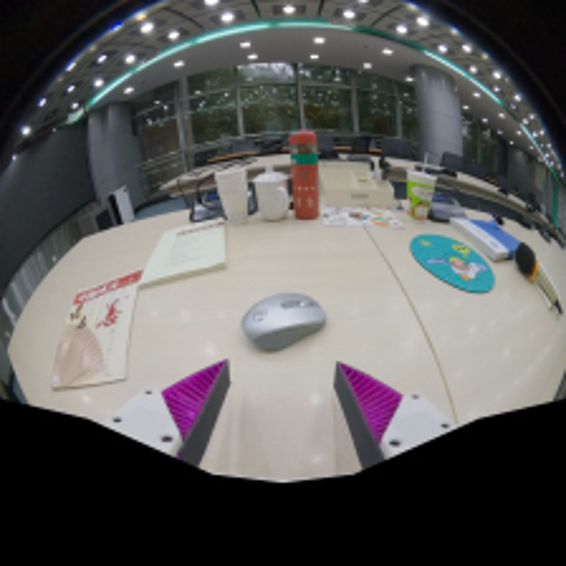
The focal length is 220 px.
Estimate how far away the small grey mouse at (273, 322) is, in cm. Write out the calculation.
Actual size ≈ 8.7 cm
Opposite edges: (249, 335), (315, 302)
Size in the image = √((315 - 249)² + (335 - 302)²) = 74 px
Depth = focal length · actual size / size in the image = 220 · 8.7 / 74 = 25.9 cm
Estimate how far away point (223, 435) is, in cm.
16.3
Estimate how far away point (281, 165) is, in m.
1.472
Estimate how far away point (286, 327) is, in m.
0.234
